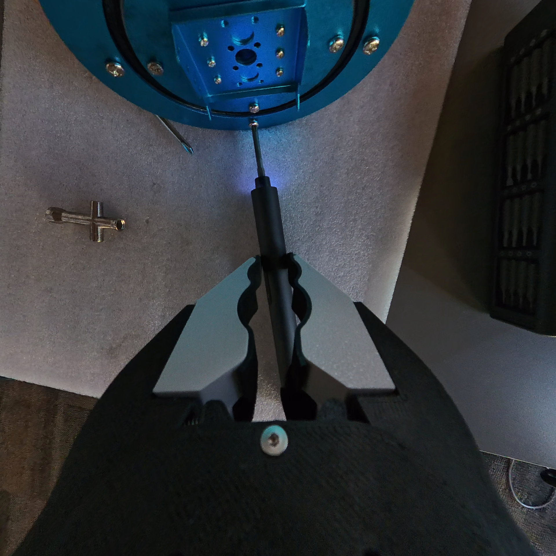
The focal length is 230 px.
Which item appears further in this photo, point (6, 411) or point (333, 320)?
point (6, 411)

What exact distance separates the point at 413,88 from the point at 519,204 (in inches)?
3.65

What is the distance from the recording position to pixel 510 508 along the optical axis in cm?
92.2

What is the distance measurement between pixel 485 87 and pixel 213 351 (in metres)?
0.214

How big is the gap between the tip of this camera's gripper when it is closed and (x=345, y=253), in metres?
0.046

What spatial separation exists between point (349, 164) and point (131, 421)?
6.43 inches

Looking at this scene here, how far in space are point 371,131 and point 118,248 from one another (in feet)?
0.602

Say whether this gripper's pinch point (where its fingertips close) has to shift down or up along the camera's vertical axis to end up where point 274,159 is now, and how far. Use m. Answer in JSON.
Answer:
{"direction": "up", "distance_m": 0.063}

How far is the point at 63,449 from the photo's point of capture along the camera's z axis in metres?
0.989

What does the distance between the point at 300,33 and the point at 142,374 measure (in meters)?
0.126

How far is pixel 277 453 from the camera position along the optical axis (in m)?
0.050

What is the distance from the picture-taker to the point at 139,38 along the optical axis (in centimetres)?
7.9

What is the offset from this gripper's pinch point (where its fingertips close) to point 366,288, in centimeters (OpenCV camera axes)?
(6.1, 2.0, 0.5)

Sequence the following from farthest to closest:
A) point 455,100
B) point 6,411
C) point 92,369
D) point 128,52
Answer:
point 6,411, point 92,369, point 455,100, point 128,52

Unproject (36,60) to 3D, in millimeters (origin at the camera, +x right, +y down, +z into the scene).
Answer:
(-154, -139, 149)

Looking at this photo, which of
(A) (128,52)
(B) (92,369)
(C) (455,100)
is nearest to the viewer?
(A) (128,52)

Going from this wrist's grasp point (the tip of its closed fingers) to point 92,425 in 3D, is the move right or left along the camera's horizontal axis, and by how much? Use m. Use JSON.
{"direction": "left", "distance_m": 0.043}

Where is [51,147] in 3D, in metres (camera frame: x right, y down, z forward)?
(-0.151, -0.087, 0.155)

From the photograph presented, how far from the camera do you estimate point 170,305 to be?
16.4 cm

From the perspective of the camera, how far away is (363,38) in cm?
9.0

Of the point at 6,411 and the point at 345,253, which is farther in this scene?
the point at 6,411

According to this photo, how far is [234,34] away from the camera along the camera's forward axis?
8.1cm

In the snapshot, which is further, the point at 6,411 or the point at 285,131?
the point at 6,411

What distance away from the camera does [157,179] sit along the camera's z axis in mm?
154

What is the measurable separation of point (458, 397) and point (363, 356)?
0.151 meters

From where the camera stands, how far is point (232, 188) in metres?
0.153

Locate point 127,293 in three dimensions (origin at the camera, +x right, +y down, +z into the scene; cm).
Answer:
(-10.6, 1.1, 16.4)
